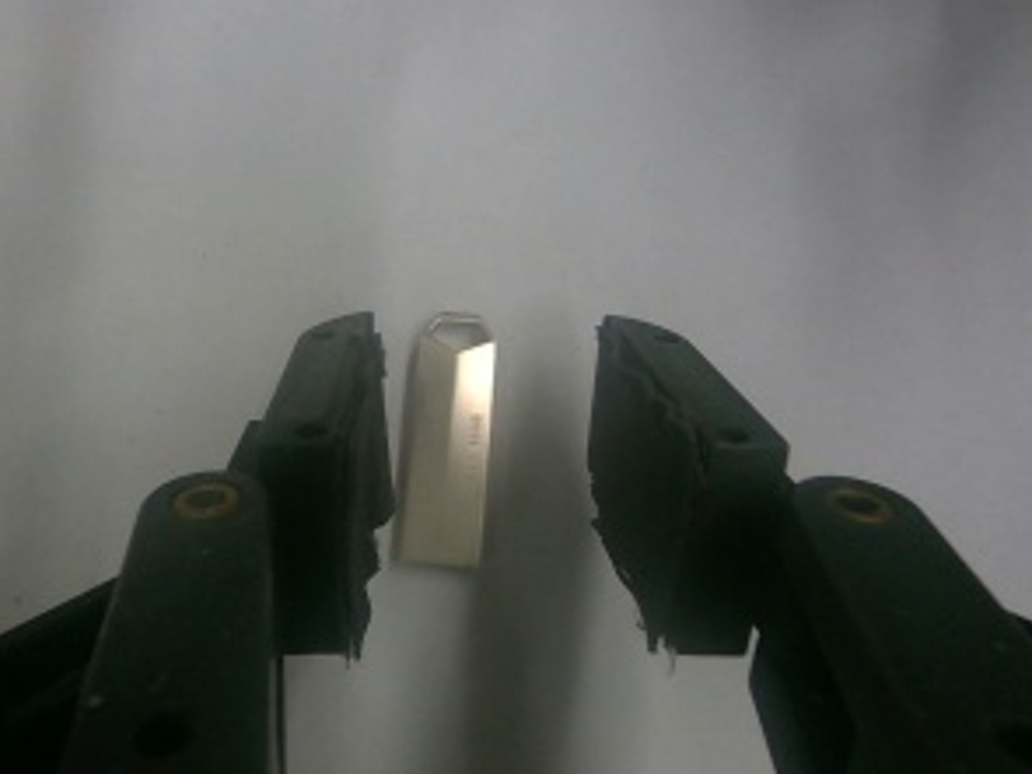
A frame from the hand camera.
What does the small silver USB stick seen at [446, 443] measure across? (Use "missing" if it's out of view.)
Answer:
1.3 cm.
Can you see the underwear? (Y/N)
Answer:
N.
